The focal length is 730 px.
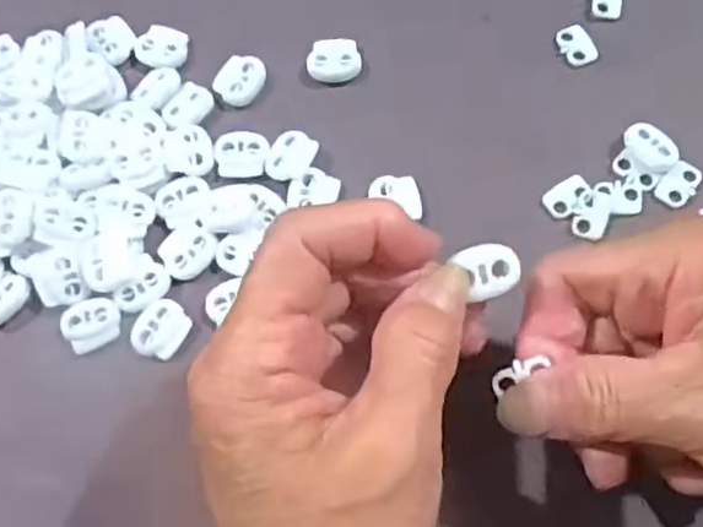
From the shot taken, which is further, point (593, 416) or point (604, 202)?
point (604, 202)

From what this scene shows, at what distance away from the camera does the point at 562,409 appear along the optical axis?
0.647 feet

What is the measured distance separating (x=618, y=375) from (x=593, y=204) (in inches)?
3.90

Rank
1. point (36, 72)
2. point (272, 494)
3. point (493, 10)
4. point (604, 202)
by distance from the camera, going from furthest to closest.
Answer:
1. point (493, 10)
2. point (36, 72)
3. point (604, 202)
4. point (272, 494)

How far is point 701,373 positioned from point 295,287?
0.105 metres

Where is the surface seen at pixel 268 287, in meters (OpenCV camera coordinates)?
(-0.021, 0.006, 0.184)

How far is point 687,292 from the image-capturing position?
19.5cm

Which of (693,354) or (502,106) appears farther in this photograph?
(502,106)

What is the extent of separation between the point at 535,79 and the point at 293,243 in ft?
1.975

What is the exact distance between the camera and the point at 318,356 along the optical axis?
0.194 meters

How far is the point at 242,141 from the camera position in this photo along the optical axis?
296 mm

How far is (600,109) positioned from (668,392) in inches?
22.20

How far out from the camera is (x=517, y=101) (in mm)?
741

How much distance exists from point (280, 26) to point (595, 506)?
0.622m

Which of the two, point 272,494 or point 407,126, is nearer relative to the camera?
point 272,494

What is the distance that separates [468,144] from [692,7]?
249 mm

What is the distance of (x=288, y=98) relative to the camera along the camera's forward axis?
0.788m

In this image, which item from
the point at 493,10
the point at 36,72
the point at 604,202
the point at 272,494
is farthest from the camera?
the point at 493,10

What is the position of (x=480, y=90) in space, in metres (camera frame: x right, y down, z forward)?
(0.134, -0.181, 0.755)

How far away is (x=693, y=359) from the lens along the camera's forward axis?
0.185 m

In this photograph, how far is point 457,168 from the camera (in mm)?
782

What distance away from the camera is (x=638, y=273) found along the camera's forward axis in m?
0.201

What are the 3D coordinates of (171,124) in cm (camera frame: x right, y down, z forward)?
(-7.3, -5.7, 30.3)
